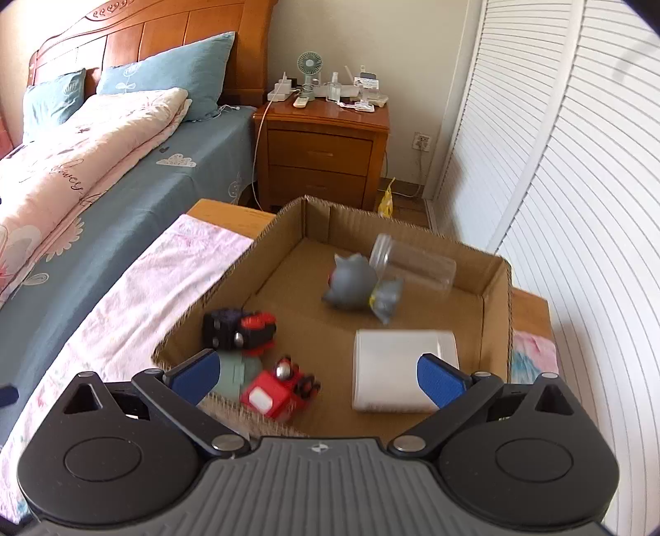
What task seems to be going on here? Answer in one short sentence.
A gripper seems to be picking up or sorting small items in a cardboard box.
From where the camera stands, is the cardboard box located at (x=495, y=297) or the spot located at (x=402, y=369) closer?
The spot located at (x=402, y=369).
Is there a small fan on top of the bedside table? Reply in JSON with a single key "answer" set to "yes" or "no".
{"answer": "yes"}
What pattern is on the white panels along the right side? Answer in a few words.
Thin, slightly wavy horizontal lines
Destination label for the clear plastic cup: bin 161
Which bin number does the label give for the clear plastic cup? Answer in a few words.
Bin 161
